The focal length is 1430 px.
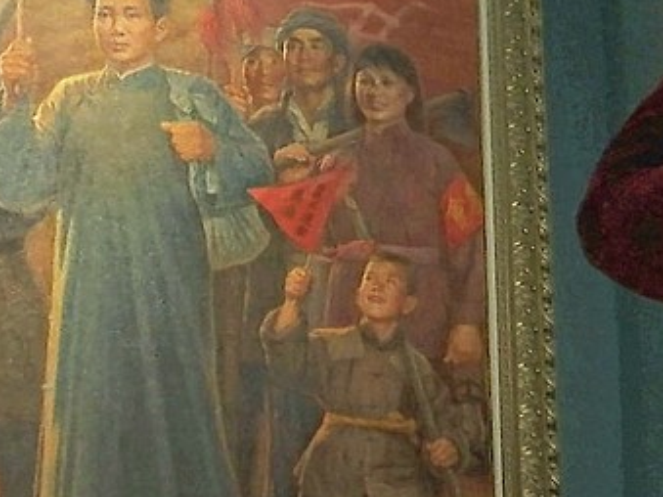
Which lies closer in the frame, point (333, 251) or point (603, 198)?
point (603, 198)

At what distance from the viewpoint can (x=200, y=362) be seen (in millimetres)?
2541

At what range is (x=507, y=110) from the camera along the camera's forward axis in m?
2.74

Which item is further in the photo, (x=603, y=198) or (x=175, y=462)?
(x=175, y=462)

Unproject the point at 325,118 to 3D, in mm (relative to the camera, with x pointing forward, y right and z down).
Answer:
(2683, -10, -245)

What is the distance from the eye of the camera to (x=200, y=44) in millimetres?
2645

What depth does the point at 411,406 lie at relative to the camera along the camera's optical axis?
2610mm

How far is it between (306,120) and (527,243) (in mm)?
478

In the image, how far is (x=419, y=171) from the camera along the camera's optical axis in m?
2.70

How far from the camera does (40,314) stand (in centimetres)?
249

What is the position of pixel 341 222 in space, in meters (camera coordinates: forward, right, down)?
(2.65, 0.02, -0.05)

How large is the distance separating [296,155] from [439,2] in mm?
431

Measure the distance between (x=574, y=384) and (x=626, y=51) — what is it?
0.68m

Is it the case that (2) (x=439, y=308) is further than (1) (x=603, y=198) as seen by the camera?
Yes

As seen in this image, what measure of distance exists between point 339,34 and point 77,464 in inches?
36.2

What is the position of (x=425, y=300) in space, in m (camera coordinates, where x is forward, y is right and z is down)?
(2.65, 0.18, 0.10)

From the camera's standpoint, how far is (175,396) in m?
2.51

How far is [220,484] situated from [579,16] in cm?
122

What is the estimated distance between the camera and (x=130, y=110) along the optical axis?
2589 mm

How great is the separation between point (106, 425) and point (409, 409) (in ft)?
1.76

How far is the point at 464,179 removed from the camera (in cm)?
271
